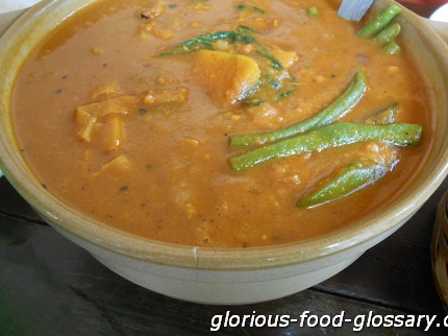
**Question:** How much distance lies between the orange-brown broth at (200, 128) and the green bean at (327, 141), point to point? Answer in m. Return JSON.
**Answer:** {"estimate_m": 0.058}

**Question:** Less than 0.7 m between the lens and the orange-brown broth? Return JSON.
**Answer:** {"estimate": true}

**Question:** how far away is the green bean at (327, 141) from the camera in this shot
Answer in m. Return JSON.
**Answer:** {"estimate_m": 0.334}

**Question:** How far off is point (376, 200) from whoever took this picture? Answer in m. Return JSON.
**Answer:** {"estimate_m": 0.318}

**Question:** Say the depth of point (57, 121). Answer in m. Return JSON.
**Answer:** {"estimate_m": 0.340}

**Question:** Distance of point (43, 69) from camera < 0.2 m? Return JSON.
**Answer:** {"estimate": false}

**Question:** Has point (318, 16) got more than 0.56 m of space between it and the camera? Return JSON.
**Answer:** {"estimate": false}

